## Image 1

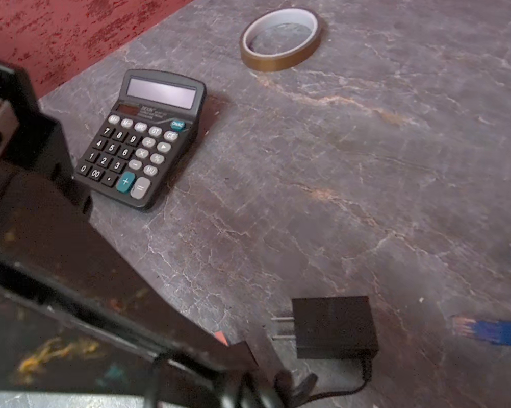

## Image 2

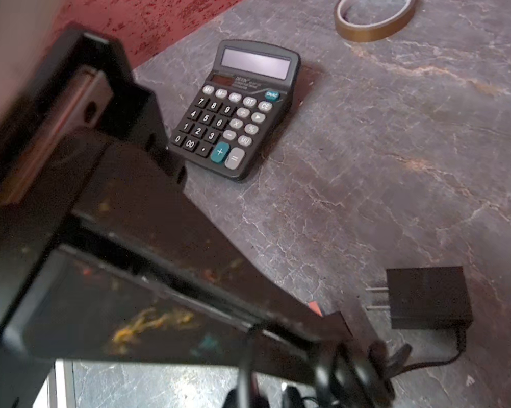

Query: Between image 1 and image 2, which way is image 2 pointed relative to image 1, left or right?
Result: Left
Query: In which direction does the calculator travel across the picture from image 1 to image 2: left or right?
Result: Right
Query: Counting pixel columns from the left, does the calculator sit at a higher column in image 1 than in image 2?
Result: No
